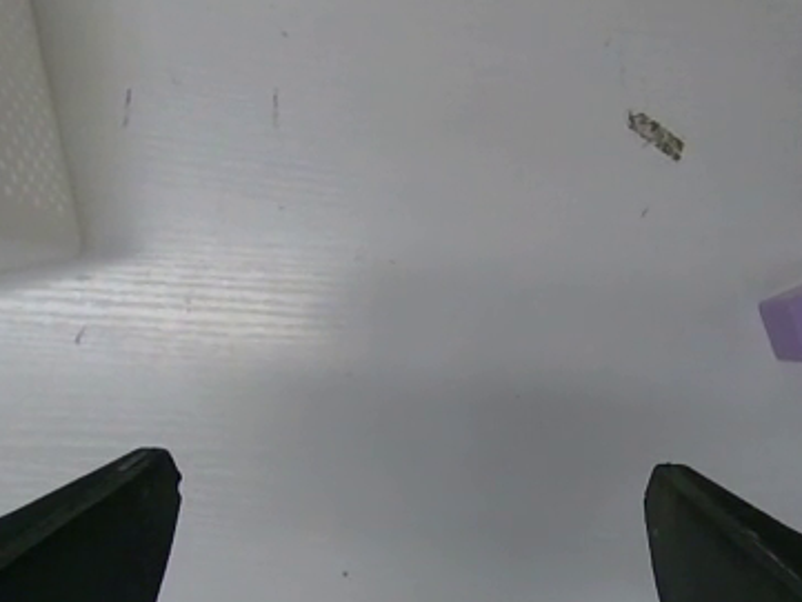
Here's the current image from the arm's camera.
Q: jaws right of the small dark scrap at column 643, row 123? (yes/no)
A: No
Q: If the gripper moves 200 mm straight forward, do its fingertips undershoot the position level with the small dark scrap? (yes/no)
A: Yes
